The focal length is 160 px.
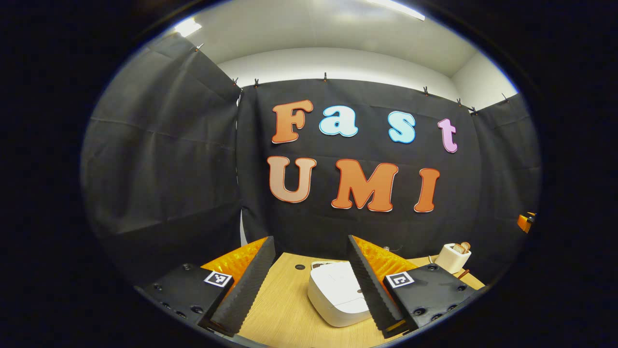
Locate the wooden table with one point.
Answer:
(285,313)

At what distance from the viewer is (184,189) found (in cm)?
52.3

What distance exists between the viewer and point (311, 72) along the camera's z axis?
0.896m

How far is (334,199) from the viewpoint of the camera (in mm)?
833

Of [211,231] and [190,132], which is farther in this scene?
[211,231]

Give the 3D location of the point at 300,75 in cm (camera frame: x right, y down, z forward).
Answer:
(-6.0, -84.4, 91.0)

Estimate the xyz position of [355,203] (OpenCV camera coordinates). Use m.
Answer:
(0.257, 0.169, 0.808)

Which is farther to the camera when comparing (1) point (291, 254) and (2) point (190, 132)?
(1) point (291, 254)

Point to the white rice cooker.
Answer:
[338, 295]

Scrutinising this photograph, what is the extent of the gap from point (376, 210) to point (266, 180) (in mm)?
700

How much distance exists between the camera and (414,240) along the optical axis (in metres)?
0.721

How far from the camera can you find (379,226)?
0.779m

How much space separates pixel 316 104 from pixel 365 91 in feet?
1.131

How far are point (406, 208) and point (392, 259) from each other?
0.842 metres

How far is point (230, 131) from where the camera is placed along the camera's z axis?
89.3 centimetres

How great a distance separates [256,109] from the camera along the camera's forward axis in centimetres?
97.6

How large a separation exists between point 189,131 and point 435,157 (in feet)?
4.490

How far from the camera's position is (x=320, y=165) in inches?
33.53

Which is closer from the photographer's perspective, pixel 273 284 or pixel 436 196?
pixel 273 284
